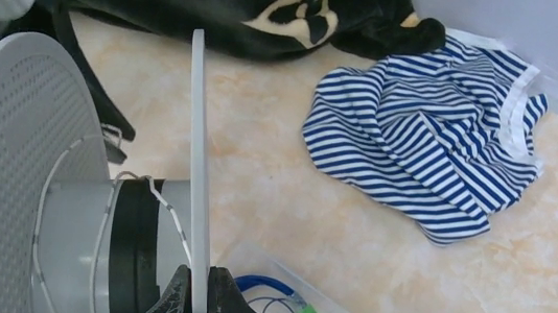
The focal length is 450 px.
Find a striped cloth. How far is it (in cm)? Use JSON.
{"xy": [417, 129], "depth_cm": 44.9}
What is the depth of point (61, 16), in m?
0.260
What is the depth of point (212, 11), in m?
0.465
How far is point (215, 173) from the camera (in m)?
0.508
